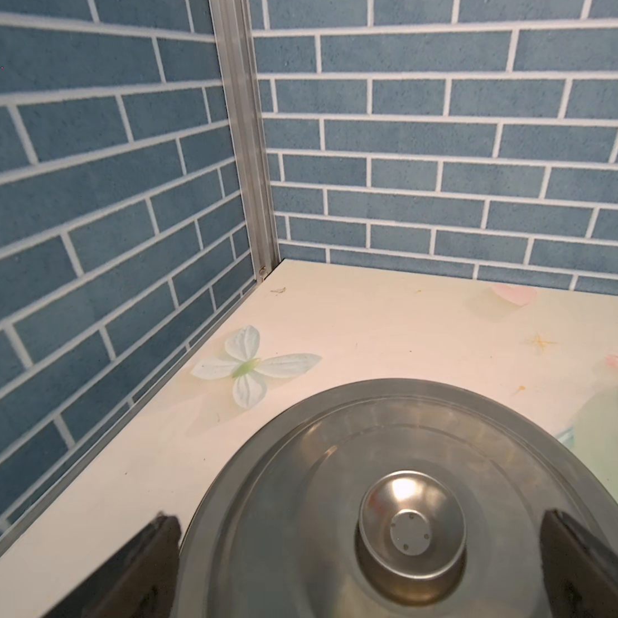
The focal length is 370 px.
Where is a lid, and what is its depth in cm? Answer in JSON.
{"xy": [362, 460], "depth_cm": 26.8}
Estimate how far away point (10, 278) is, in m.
0.260
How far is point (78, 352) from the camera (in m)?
0.314
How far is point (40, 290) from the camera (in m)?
0.280
